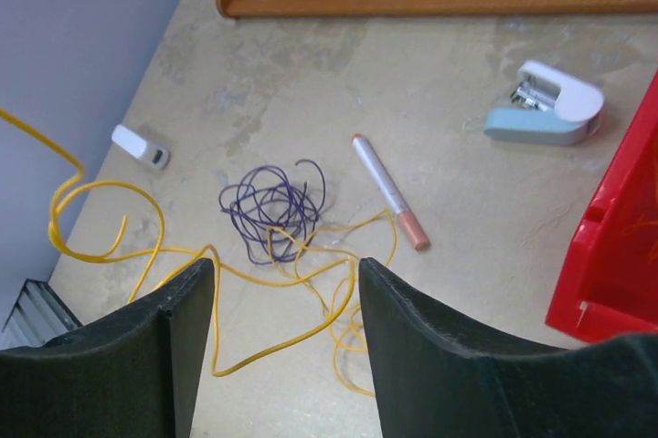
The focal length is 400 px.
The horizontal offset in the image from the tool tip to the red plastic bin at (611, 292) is 0.191 m right.
